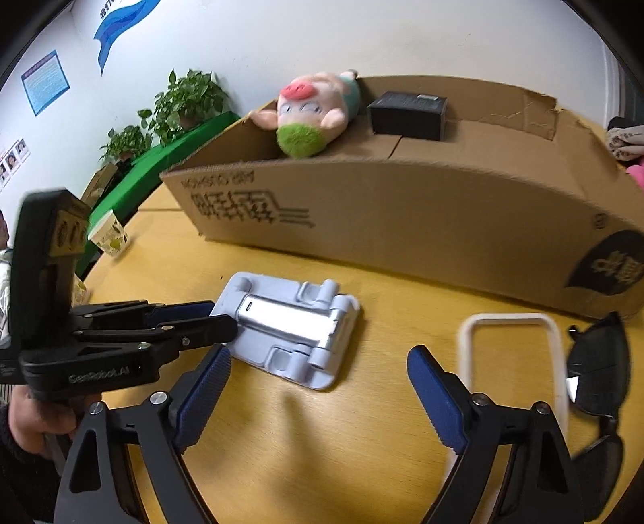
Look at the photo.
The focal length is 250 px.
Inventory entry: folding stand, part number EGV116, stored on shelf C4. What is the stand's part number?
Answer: The part number is EGV116.
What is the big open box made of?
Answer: Brown cardboard
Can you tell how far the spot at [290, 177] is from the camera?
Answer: 13.6 cm.
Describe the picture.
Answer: Black gripper jaws with blue pads reach over a wooden table holding a folded grey stand, a pale rounded frame, sunglasses and an open box with a plush toy in it, while another hand-held gripper is at the left.
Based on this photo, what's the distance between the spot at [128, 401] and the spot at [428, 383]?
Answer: 24.5 cm
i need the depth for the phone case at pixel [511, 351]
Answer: It's 11.1 cm away.
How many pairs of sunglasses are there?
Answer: There is one pair of sunglasses.
